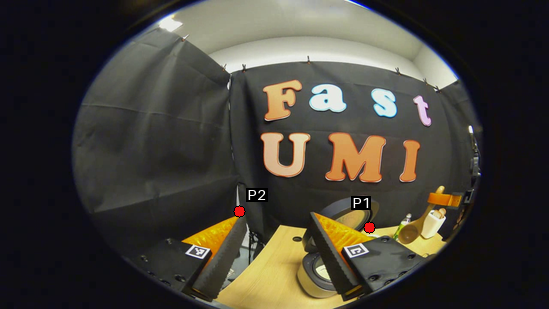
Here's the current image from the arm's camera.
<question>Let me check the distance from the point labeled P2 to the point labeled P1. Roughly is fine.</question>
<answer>1.04 m</answer>
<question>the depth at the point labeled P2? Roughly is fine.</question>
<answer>1.06 m</answer>
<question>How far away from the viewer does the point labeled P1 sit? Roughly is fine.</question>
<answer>0.67 m</answer>
